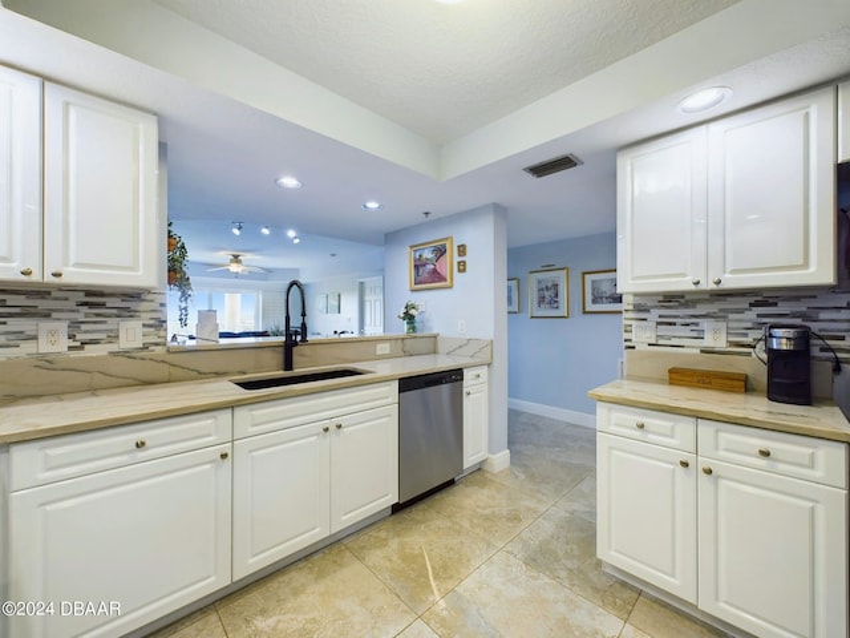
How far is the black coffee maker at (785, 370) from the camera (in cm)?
142.0
